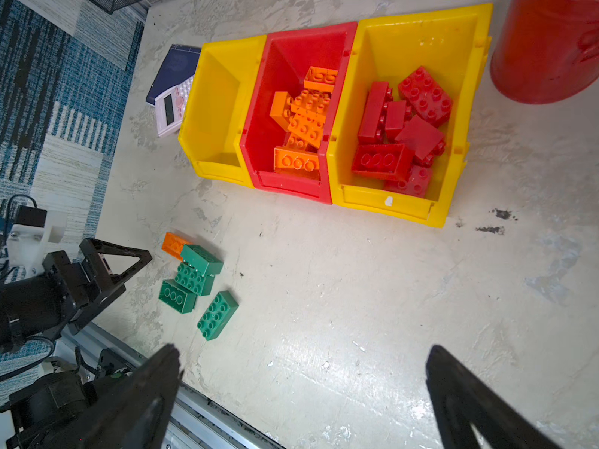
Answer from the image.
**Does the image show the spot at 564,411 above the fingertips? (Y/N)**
N

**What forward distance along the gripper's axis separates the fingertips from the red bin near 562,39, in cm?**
16.1cm

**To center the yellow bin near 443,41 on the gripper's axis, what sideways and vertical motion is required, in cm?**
right: 14.3cm, then up: 12.5cm

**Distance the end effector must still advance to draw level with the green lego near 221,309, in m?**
0.214m

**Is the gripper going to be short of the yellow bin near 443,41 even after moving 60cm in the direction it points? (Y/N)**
N

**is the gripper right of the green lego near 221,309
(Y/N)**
Y

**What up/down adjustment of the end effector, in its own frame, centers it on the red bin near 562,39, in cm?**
up: 11.6cm

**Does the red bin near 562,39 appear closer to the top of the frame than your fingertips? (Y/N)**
Y

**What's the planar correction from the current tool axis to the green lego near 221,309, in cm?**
left: 11.6cm, then down: 18.5cm

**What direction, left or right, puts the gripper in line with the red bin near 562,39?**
right

